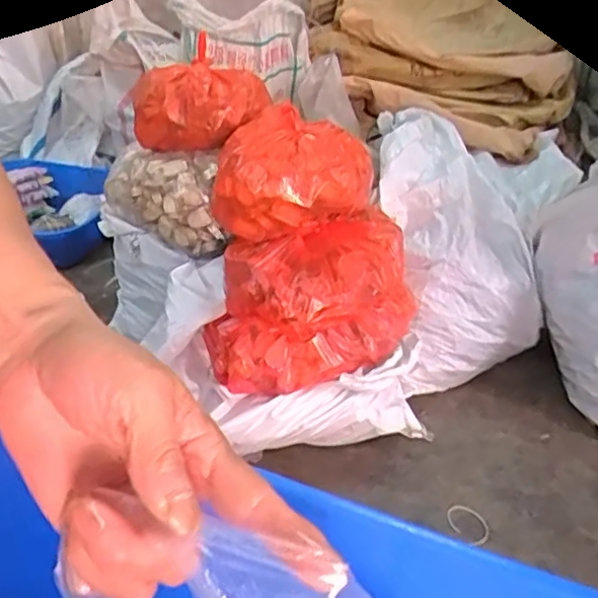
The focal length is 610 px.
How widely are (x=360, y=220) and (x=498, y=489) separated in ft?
1.935

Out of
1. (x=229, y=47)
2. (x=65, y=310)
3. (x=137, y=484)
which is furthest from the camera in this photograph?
(x=229, y=47)

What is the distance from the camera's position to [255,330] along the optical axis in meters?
1.175

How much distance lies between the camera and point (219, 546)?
20.0cm

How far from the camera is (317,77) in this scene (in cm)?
159.8

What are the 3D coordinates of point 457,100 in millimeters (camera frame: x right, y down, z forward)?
(446, -557, 1703)

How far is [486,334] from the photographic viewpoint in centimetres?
134.2

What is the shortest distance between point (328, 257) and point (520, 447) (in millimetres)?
570

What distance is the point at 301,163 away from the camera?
3.594 ft

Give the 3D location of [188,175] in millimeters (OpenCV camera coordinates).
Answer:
(-233, -259, 1271)

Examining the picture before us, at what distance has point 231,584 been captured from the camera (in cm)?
19.5

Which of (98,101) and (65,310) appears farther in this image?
(98,101)

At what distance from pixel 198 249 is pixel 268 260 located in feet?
0.831

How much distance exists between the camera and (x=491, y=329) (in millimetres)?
1346

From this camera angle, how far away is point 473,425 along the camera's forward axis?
4.344 ft

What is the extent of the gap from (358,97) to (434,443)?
1.061 m

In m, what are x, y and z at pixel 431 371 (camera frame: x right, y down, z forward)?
(0.296, 0.162, 1.353)

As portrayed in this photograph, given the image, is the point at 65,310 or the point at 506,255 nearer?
the point at 65,310

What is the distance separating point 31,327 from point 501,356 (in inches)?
50.41

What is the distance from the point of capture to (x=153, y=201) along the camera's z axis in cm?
129.7

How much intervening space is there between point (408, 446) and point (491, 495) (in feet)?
0.593

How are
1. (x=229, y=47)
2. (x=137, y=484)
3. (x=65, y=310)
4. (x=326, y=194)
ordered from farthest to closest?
(x=229, y=47), (x=326, y=194), (x=65, y=310), (x=137, y=484)

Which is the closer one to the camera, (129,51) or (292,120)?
(292,120)
